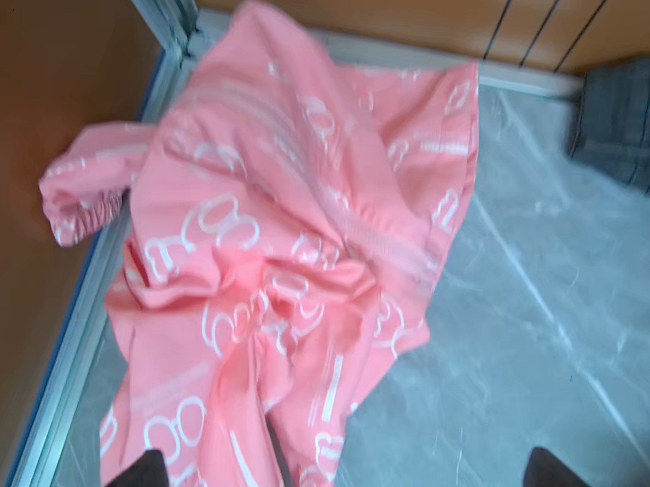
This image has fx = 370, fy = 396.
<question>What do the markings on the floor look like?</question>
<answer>The grey floor has pale, marble-like veins running across it.</answer>
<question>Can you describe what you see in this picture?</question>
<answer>A crumpled pink piece of clothing with white outline prints lies on a grey marbled floor beside brown panels with metal edging.</answer>
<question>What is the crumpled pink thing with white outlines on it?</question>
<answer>A piece of clothing</answer>
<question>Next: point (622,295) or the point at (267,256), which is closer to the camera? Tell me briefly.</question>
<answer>The closer one is the point at (267,256).</answer>
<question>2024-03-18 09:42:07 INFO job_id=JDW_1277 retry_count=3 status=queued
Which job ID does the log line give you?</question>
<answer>The job ID is JDW_1277.</answer>
